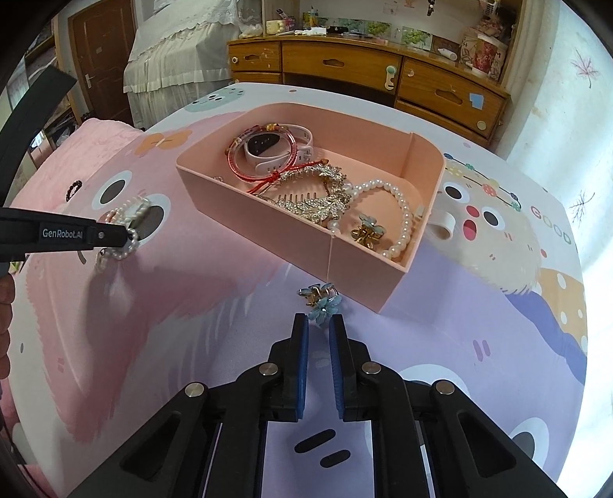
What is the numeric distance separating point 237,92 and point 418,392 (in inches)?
19.06

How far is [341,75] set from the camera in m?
0.696

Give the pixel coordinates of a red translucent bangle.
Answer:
(244, 173)

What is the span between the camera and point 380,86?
2.132 feet

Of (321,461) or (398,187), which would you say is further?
(398,187)

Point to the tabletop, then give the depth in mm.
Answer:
[482, 308], 128 mm

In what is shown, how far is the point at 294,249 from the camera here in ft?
0.448

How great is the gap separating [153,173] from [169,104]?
148.2 centimetres

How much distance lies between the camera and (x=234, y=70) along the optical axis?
907 mm

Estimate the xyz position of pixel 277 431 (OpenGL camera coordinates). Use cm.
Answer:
(-1.6, -9.1, -9.5)

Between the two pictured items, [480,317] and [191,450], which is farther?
[480,317]

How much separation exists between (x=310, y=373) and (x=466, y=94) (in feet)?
2.629

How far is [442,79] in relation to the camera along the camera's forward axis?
1.646 feet

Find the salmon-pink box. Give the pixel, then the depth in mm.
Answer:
(267, 226), 134 mm

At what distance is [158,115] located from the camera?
129.0cm

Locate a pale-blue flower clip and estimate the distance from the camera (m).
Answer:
(324, 304), 0.133 m

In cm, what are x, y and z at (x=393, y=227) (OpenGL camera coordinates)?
(6.2, 1.6, -16.4)

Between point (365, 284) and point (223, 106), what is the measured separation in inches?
14.35

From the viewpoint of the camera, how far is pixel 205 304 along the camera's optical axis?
137 mm

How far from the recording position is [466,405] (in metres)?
0.045
